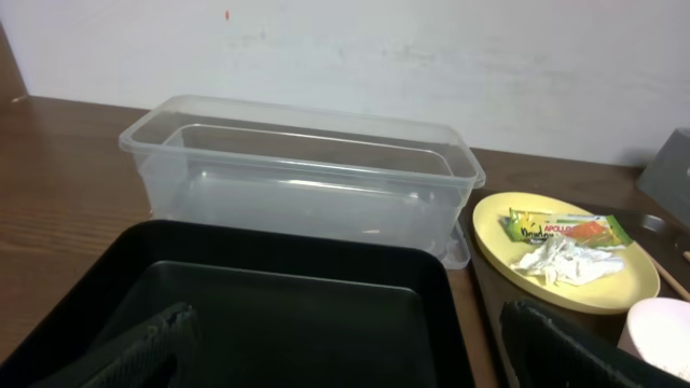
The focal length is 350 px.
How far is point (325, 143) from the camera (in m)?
0.427
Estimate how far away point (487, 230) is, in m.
0.404
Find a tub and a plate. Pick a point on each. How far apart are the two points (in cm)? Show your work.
Tub: at (302, 171), depth ≈ 28.8 cm
Plate: at (637, 274), depth ≈ 35.8 cm
Gap across the image ≈ 35.2 cm
Depth gap = 35.8 - 28.8 = 7.0 cm
Total distance = sqrt(gap across the image^2 + depth gap^2) = sqrt(35.2^2 + 7.0^2) = 35.9 cm
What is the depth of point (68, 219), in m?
0.354
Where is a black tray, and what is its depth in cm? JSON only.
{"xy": [281, 313], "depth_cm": 28.5}
